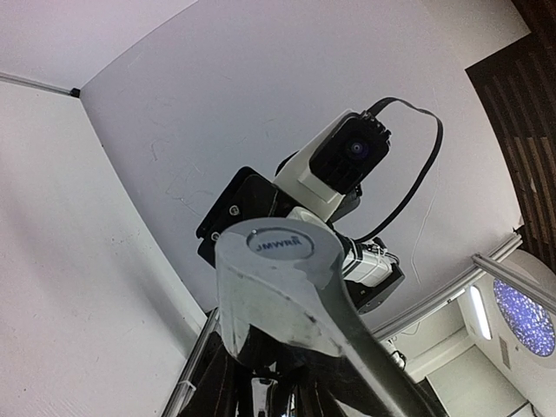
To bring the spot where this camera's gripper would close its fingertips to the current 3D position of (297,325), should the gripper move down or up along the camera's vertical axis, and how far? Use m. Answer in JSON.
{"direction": "up", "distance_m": 0.028}

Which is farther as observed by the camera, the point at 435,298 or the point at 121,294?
the point at 435,298

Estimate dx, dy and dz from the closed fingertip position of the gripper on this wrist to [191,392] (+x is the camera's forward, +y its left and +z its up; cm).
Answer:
(39.3, 15.6, -32.0)

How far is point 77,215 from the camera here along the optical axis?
48.7cm

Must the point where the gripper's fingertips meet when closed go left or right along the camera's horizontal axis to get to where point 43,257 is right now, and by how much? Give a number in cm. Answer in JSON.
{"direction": "left", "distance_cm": 35.3}

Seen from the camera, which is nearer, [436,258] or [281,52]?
[281,52]

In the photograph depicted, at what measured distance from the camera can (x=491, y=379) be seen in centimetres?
362.5

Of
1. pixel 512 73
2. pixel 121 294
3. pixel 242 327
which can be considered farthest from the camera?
pixel 512 73

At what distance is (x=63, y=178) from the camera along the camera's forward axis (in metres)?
0.492

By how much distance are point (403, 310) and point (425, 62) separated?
68.4 centimetres

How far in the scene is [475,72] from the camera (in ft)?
5.653

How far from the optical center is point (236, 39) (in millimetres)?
680

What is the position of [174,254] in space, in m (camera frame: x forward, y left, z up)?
(0.737, 0.252, -0.135)

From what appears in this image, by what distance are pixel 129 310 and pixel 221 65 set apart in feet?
1.979

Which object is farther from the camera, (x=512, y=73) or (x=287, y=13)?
(x=512, y=73)

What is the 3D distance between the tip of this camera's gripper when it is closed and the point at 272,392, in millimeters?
30

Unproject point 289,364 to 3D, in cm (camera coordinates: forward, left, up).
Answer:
(6.2, -0.4, -3.8)

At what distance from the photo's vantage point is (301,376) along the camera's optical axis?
0.062 meters

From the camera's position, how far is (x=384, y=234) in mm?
723

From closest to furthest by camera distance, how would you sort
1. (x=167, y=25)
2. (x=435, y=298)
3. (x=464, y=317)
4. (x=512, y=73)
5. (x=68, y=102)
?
(x=68, y=102) → (x=167, y=25) → (x=435, y=298) → (x=512, y=73) → (x=464, y=317)

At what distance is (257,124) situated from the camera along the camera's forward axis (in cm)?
70.5

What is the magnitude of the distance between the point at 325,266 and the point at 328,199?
0.465 feet

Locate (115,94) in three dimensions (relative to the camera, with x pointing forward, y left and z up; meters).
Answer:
(0.702, 0.430, 0.300)

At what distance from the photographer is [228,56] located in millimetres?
686

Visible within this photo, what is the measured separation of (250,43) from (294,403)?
0.769 meters

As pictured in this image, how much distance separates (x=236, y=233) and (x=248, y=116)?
2.196ft

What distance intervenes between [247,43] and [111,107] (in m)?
0.405
